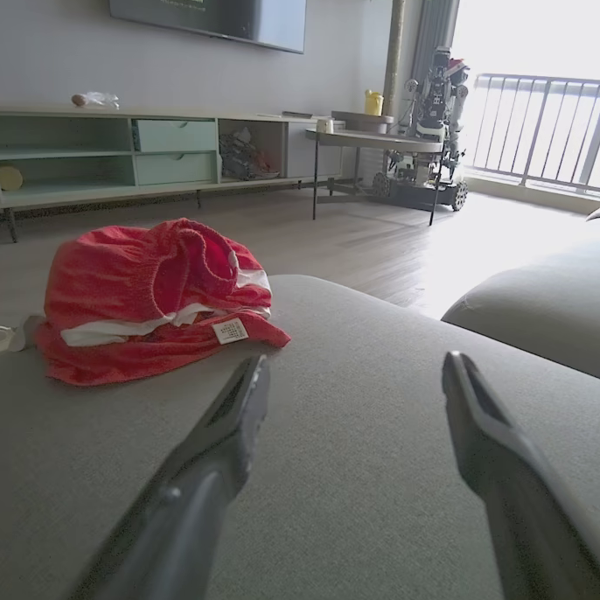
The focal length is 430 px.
(1) Can you estimate how wide the red garment at pixel x=148, y=284 actually is?
Solution: About 0.217m
(2) Tell me the distance between the camera and the red garment at pixel x=148, y=284.
Solution: About 0.375m
